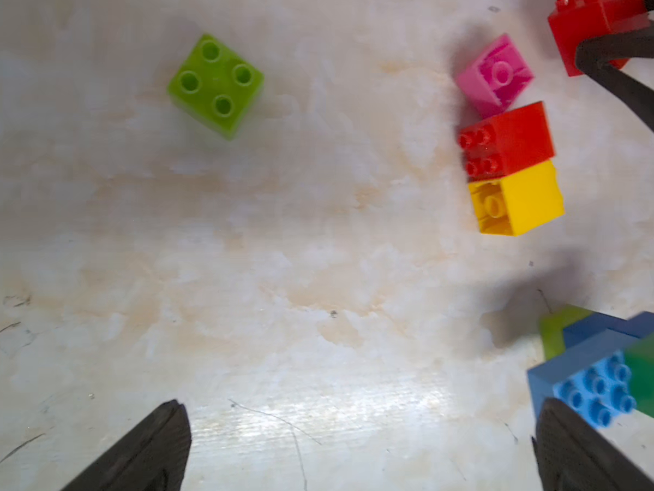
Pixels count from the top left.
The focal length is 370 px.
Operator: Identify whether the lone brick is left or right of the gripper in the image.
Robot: left
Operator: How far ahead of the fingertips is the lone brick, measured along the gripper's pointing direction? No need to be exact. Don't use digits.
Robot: eleven centimetres
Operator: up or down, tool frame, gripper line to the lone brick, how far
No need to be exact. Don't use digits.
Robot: six centimetres up
